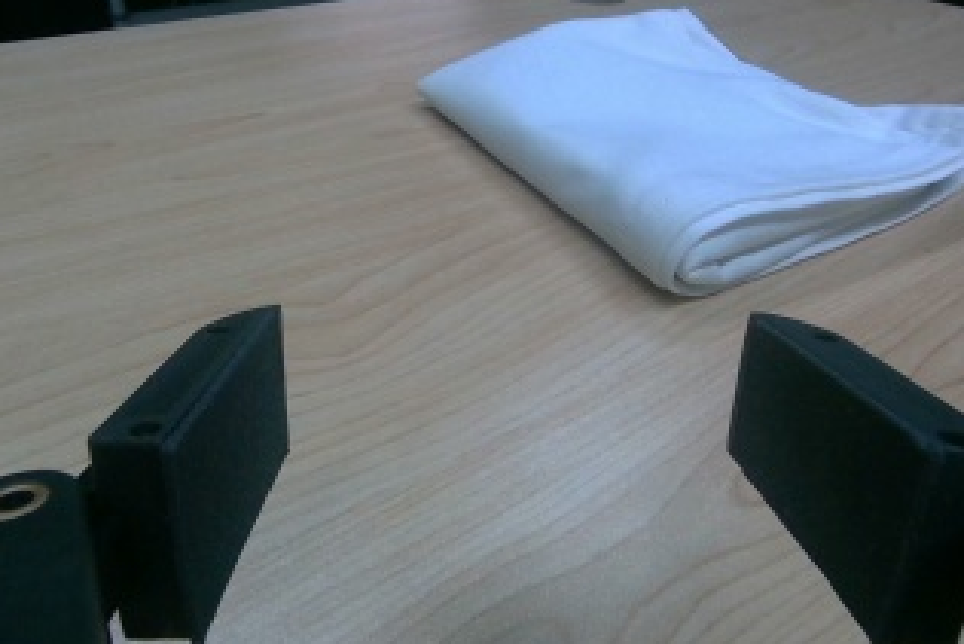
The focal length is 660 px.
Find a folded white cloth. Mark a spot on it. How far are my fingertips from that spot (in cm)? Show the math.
Where the fingertips would meet: at (501, 340), depth: about 11.4 cm
Folded white cloth: at (712, 138), depth: about 25.2 cm
Ahead = object depth - fingertip depth = 25.2 - 11.4 = 13.8 cm
Right of the fingertips: about 9.2 cm
Down from the fingertips: about -6.8 cm
Distance = sqrt(ahead^2 + right^2 + down^2) = sqrt(13.8^2 + 9.2^2 + (-6.8)^2) = 17.9 cm
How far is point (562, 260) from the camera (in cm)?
23.0
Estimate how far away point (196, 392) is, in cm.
7.3
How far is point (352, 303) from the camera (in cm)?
20.9
